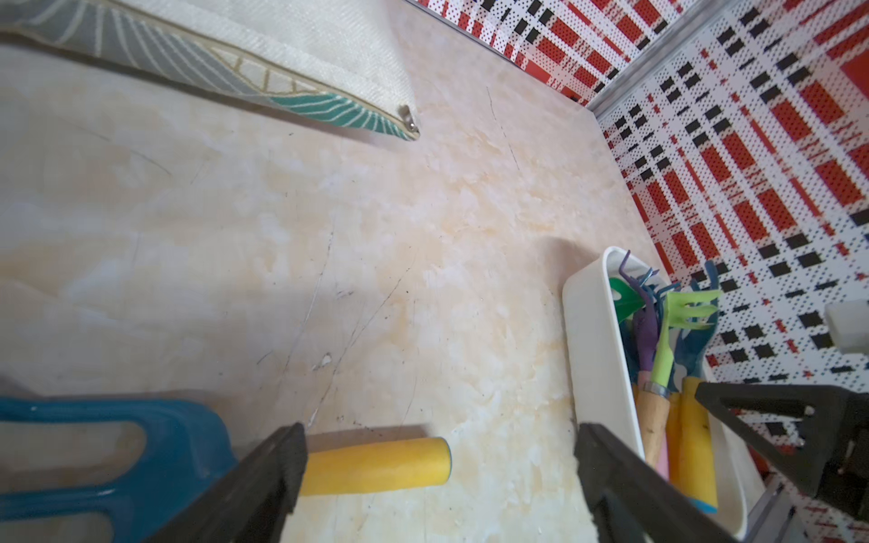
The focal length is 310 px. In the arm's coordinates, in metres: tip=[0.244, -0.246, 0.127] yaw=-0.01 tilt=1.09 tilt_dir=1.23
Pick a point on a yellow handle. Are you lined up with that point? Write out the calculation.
Yellow handle: pixel (376, 466)
Going straight down, the gripper lands at: (341, 449)
Gap right in the image ≈ 0.020 m
Gap up in the image ≈ -0.008 m
Image right, in the arm's axes = (cos(yaw), sin(yaw)) = (cos(-0.01), sin(-0.01)) = (1.000, -0.010)
Image up, in the arm's axes = (-sin(yaw), cos(yaw)) = (0.010, 1.000)
Move = gap right × image right + gap up × image up = 0.020 × (1.000, -0.010) + (-0.008) × (0.010, 1.000) = (0.020, -0.008) m
Goal = tip + move = (0.244, -0.246) + (0.020, -0.008) = (0.264, -0.254) m
Distance to move = √(0.020² + (-0.008)²) = 0.022 m
Lined up (within 0.02 m)? 0.022 ≥ 0.02, so no
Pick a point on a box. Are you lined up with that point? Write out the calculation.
Box: pixel (593, 328)
Going straight down, the gripper lands at: (341, 449)
Gap right in the image ≈ 0.223 m
Gap up in the image ≈ 0.098 m
Image right, in the arm's axes = (cos(yaw), sin(yaw)) = (cos(-0.01), sin(-0.01)) = (1.000, -0.010)
Image up, in the arm's axes = (-sin(yaw), cos(yaw)) = (0.010, 1.000)
Move = gap right × image right + gap up × image up = 0.223 × (1.000, -0.010) + 0.098 × (0.010, 1.000) = (0.224, 0.096) m
Goal = tip + move = (0.244, -0.246) + (0.224, 0.096) = (0.468, -0.150) m
Distance to move = √(0.224² + 0.096²) = 0.244 m
Lined up (within 0.02 m)? 0.244 ≥ 0.02, so no
